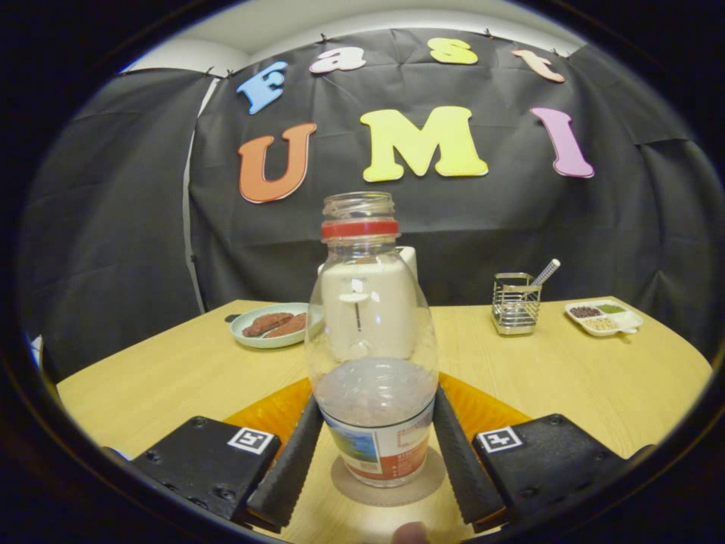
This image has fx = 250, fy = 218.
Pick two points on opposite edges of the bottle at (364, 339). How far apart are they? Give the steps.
Real span ≈ 5.7 cm
Edges: (305, 346), (433, 333)
Span in the image = √((433 − 305)² + (346 − 333)²) = 129 px
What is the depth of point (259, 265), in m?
0.729
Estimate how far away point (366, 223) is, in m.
0.094
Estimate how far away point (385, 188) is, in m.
0.606
